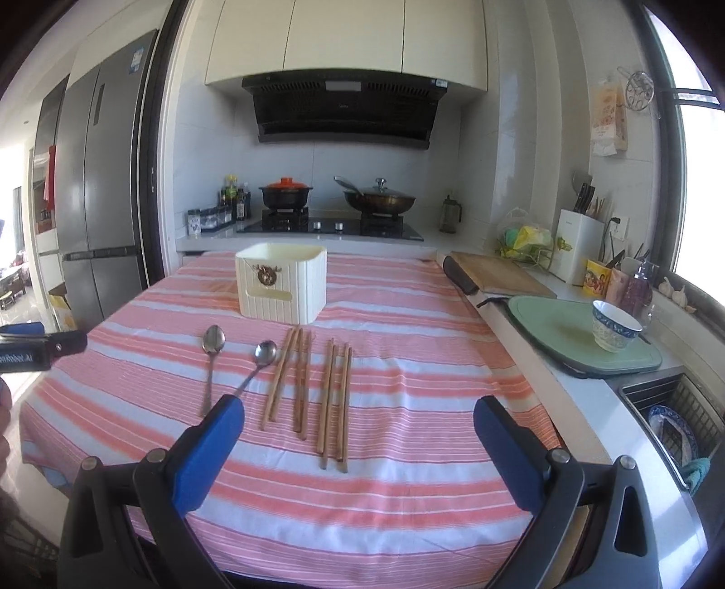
dist the point at x=293, y=133 to the point at x=327, y=93? Measure in inches.
11.1 inches.
What's the camera's distance to the point at x=451, y=351? Measure in inches.
18.3 inches.
Between the point at x=293, y=133 and the point at x=182, y=175, which is at greater depth?
The point at x=293, y=133.
Tell me: the point at x=239, y=127 or the point at x=120, y=311, which is nearer the camera?
The point at x=120, y=311.
Distance of the point at x=327, y=93 from the lens? Measure in inches.
39.5 inches.
